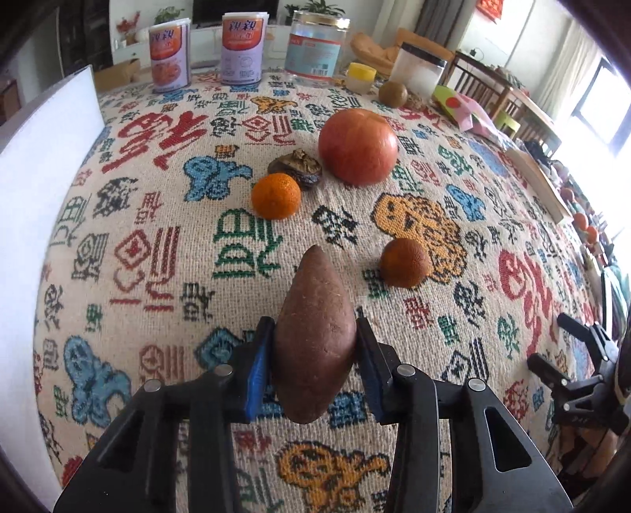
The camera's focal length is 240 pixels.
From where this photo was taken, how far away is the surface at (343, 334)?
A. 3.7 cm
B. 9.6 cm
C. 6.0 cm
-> B
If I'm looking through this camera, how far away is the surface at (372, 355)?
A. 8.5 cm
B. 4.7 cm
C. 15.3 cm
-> A
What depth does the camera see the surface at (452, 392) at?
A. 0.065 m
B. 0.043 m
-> A
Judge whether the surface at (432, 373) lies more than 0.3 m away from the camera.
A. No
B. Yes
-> A
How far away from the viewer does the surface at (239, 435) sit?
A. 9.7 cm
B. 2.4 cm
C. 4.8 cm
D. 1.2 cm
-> A
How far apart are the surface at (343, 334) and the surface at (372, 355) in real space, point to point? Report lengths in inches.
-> 0.6 in
